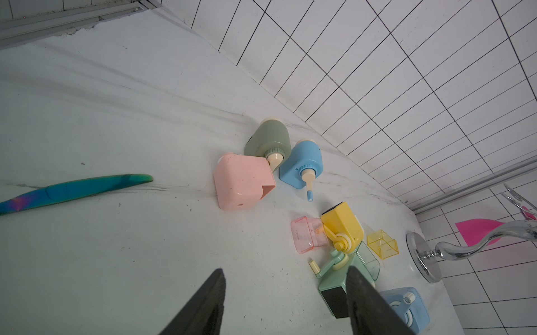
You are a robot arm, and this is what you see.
Which would be closer to the fingertips, the teal utensil at (75, 190) or the pink pencil sharpener at (242, 181)? Answer: It would be the pink pencil sharpener.
